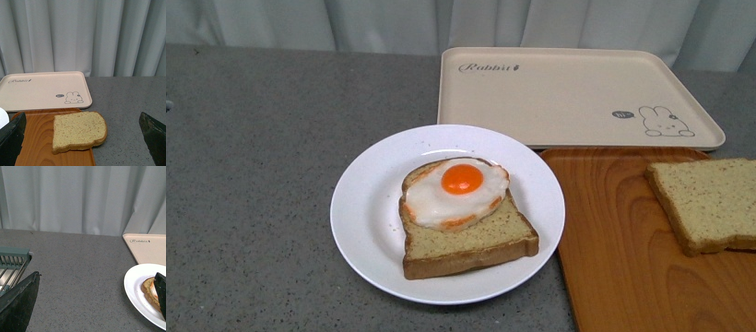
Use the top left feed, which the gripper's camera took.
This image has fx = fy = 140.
Up-down offset from the TCP line to the slice seen at (78, 131), per the wrist camera? -> Down by 21.2 cm.
Along the approach vector, what's the offset from the TCP to the slice seen at (78, 131)? -> 17.0 cm.
